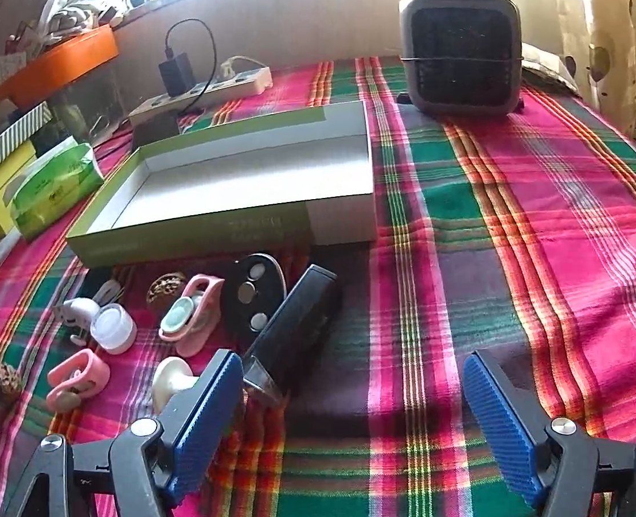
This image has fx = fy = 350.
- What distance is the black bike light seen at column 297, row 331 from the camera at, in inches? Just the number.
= 6
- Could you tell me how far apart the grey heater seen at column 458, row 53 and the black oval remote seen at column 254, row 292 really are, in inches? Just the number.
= 11
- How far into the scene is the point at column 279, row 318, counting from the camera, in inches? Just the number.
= 6
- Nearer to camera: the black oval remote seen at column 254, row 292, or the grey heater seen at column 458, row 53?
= black oval remote
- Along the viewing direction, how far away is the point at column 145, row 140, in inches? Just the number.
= 17
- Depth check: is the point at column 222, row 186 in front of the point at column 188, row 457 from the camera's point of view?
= no
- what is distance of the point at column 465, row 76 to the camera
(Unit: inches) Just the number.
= 11
